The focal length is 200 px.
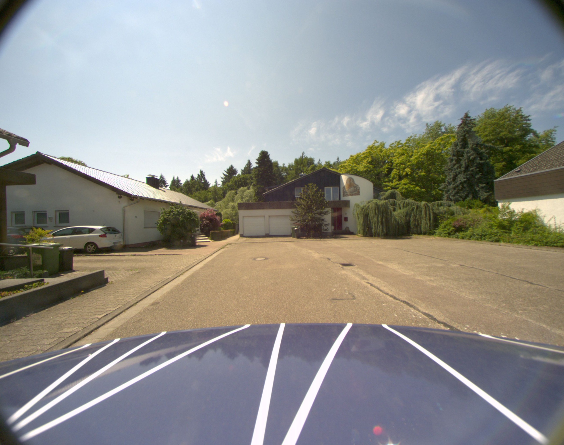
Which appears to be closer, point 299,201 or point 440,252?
point 440,252

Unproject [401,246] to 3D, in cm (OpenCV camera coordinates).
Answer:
(723, 134, 1208)

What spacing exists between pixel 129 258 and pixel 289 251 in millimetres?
8419

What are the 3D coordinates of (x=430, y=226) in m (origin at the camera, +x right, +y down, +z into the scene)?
(12.72, 0.18, 17.11)

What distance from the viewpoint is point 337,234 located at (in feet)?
67.0

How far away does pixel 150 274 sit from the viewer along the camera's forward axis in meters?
6.92

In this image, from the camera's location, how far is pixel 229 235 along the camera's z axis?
26.9m

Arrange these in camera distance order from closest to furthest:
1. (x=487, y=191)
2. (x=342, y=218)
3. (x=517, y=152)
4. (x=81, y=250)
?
(x=81, y=250)
(x=342, y=218)
(x=487, y=191)
(x=517, y=152)

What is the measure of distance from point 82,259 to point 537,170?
1084 inches

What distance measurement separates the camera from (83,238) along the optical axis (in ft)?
36.4

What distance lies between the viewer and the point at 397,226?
16121 mm

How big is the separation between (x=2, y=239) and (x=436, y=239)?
22.3 meters

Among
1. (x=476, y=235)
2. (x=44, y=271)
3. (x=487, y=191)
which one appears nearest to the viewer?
(x=44, y=271)

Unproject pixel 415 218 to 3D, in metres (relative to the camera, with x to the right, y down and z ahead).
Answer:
(12.00, -0.55, 18.00)

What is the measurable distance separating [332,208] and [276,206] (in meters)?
5.81

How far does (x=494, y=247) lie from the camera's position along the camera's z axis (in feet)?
34.7

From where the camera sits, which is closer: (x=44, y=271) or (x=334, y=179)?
(x=44, y=271)

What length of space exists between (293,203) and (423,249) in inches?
481

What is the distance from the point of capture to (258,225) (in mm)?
20878

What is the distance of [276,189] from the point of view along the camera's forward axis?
2211cm

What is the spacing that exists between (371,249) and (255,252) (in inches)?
267

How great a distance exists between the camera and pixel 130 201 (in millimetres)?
13239

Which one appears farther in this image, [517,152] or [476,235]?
[517,152]
